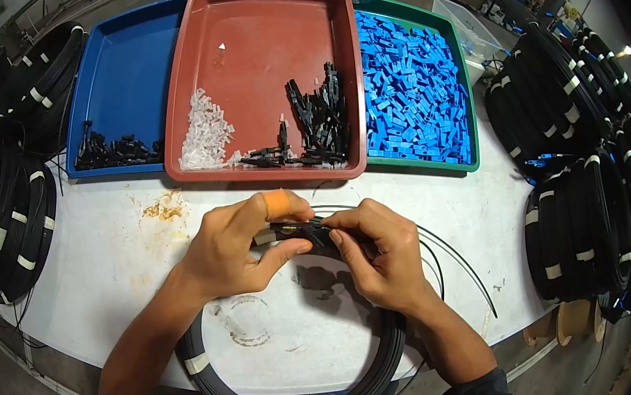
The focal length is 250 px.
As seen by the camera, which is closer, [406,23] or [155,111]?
[155,111]

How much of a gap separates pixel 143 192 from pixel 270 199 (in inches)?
10.33

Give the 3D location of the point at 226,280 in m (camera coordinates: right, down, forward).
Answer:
(-0.074, 0.069, 0.192)

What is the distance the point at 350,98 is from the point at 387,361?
1.133 ft

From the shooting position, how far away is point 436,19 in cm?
38.0

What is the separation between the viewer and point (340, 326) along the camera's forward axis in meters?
0.282

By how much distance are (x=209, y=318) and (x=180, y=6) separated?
0.507m

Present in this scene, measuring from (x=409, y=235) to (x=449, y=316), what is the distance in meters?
0.125

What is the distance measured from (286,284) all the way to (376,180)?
0.648ft

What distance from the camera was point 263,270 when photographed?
20.9 cm

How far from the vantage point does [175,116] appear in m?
0.285

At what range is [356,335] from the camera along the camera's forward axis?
0.921 ft

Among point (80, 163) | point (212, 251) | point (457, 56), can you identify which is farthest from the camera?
point (457, 56)

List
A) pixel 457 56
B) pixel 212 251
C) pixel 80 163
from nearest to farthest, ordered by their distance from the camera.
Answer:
pixel 212 251 < pixel 80 163 < pixel 457 56

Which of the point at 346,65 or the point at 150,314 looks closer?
the point at 150,314

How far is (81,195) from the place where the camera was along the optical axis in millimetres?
289

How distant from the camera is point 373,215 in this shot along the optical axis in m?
0.220

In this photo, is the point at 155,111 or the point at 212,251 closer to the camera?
the point at 212,251

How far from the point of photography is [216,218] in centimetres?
18.3

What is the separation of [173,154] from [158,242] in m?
0.121

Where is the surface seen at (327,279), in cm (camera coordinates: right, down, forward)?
(1.6, 10.2, 30.5)

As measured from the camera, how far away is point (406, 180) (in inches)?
15.00

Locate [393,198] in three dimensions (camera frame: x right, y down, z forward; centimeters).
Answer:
(11.6, 0.1, 36.0)
